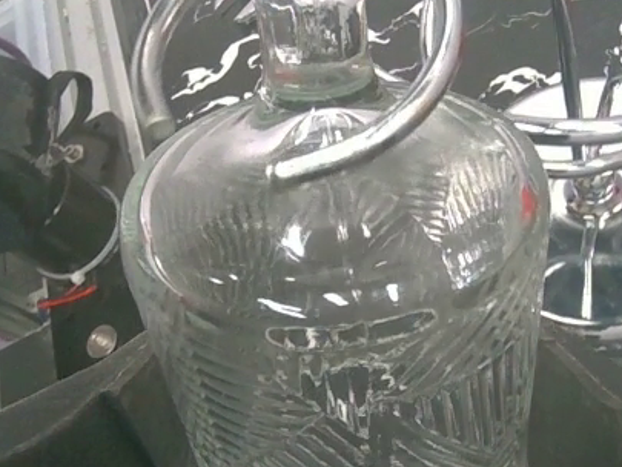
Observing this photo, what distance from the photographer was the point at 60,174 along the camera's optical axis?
0.378m

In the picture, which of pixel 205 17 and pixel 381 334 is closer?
pixel 381 334

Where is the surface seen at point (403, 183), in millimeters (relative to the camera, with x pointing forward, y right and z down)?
(95, 13, -7)

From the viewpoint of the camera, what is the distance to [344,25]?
0.290ft

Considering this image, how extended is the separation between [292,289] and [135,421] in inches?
1.56

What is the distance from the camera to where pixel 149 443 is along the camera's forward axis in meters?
0.116

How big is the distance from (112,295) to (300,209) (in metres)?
0.339

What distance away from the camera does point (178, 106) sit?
47.5cm

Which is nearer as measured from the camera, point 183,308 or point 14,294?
point 183,308

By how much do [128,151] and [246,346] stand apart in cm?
40.6

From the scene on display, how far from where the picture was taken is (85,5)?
57.6 centimetres

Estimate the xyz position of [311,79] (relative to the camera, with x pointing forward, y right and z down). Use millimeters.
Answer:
(92, 0, -21)

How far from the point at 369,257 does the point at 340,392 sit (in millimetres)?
21

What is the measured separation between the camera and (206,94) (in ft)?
1.534

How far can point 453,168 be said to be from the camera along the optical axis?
9.7 centimetres

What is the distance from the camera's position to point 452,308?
93mm

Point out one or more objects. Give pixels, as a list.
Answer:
- clear wine glass (340, 327)

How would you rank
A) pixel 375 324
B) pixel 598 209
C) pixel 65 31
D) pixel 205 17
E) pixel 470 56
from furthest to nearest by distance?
pixel 65 31
pixel 205 17
pixel 470 56
pixel 598 209
pixel 375 324
